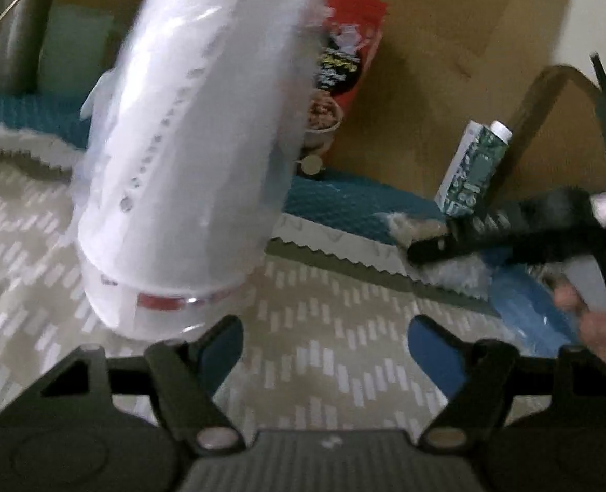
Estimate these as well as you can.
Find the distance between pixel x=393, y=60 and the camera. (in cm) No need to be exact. Its depth is about 41 centimetres.
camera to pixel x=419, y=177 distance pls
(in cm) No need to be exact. Around 48 centimetres.
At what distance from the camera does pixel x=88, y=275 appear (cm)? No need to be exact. 14 centimetres from the camera.
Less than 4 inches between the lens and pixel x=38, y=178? No
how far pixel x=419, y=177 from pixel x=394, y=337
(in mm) approx 329 millimetres
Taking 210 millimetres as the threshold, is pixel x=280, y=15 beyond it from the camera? No
